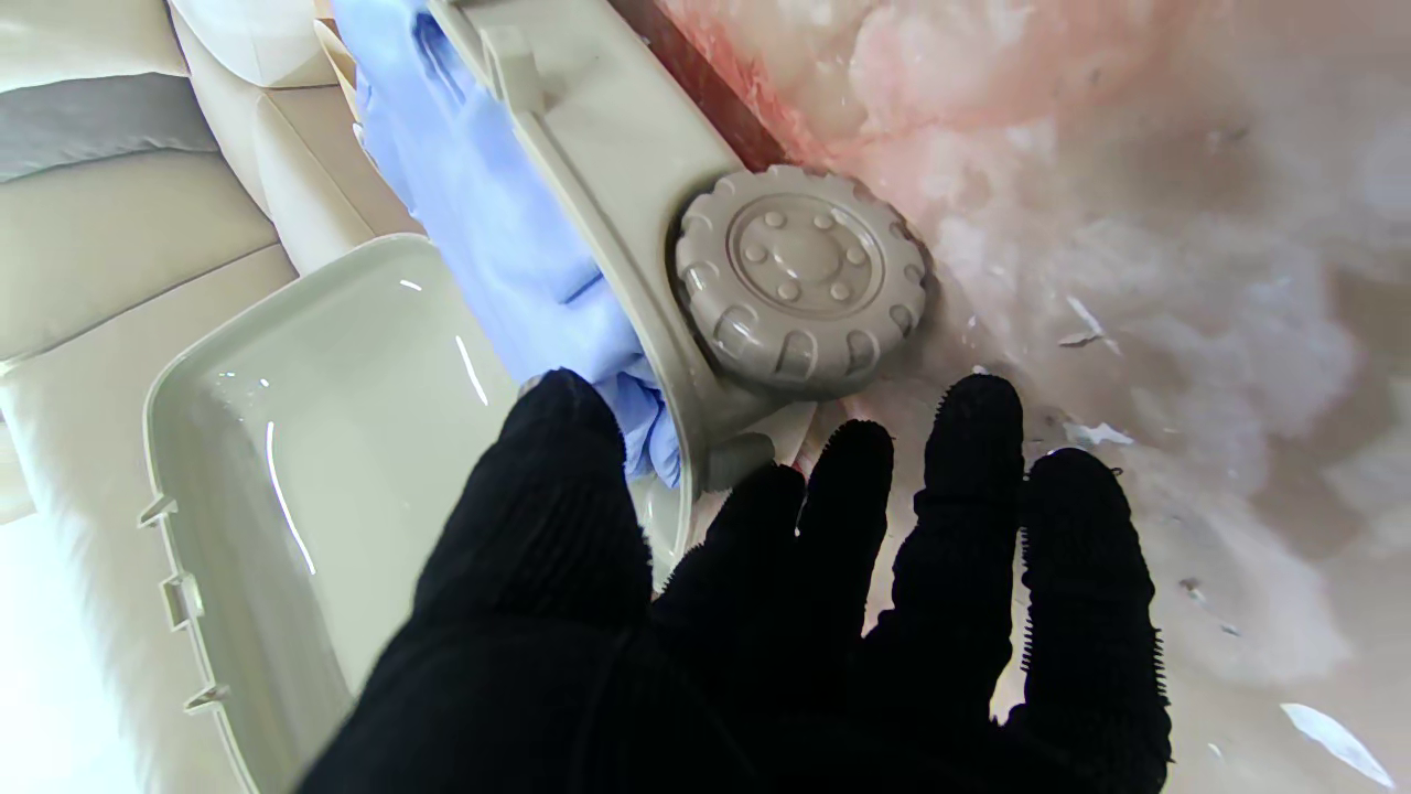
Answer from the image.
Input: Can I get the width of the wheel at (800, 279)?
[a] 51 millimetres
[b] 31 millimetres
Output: a
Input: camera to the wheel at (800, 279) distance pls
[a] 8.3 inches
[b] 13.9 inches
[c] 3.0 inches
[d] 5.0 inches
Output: d
